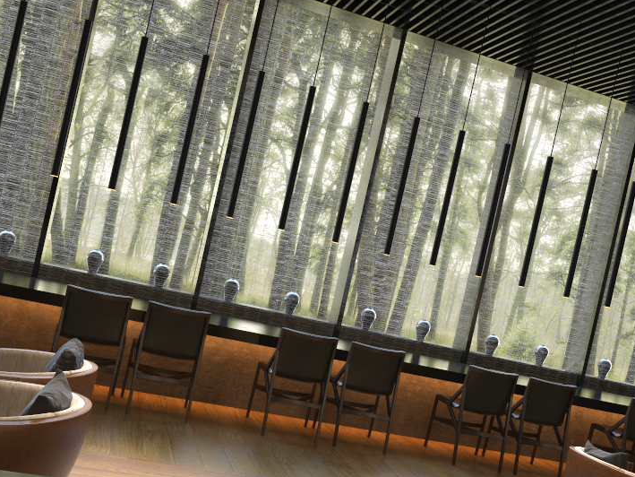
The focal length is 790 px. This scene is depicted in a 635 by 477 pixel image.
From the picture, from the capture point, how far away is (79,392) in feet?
12.4

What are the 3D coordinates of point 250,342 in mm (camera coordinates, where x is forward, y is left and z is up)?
(6456, 546, -852)

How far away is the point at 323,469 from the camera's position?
210 inches

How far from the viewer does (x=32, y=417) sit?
2.85m

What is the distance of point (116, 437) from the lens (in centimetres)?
504

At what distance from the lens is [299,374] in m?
6.16

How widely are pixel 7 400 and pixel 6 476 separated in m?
1.06

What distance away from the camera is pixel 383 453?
6202 millimetres

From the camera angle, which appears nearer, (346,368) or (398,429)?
(346,368)

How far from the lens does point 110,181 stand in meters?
6.53

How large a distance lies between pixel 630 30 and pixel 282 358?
413 centimetres

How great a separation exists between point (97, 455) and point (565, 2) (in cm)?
508

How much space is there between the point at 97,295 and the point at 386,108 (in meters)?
3.89

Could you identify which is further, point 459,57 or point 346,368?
point 459,57

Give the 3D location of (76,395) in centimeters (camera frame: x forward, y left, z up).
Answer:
(327, 99, -65)

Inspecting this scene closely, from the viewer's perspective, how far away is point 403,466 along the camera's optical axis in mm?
5916

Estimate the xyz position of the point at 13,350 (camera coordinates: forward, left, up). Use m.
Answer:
(4.20, 1.59, -0.59)

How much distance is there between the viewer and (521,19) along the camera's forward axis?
7398 millimetres

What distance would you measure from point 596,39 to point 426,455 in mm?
4061

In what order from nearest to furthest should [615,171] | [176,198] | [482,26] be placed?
[176,198] → [482,26] → [615,171]

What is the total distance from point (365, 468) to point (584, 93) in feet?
17.6

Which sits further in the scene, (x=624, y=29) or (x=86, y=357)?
(x=624, y=29)

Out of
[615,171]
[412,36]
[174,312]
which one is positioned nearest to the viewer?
[174,312]
